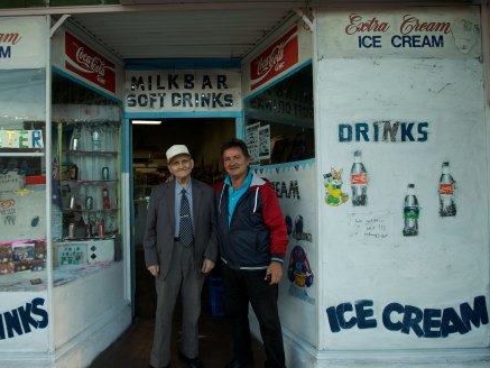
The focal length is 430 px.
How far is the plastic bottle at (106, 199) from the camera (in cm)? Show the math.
Edge pixels: (105, 185), (107, 209)
Actual size ~ 28.1 cm
Size in pixels = sqrt((107 - 105)**2 + (209 - 185)**2) = 24 px
Depth = focal length * actual size / size in pixels = 430 * 28.1 / 24 = 503.5 cm
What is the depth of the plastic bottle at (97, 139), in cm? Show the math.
Edge pixels: (96, 128), (97, 151)
Actual size ~ 26.4 cm
Size in pixels = sqrt((97 - 96)**2 + (151 - 128)**2) = 23 px
Depth = focal length * actual size / size in pixels = 430 * 26.4 / 23 = 493.6 cm
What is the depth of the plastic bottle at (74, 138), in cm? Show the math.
Edge pixels: (76, 127), (73, 150)
Actual size ~ 25.6 cm
Size in pixels = sqrt((76 - 73)**2 + (150 - 127)**2) = 23 px
Depth = focal length * actual size / size in pixels = 430 * 25.6 / 23 = 478.6 cm
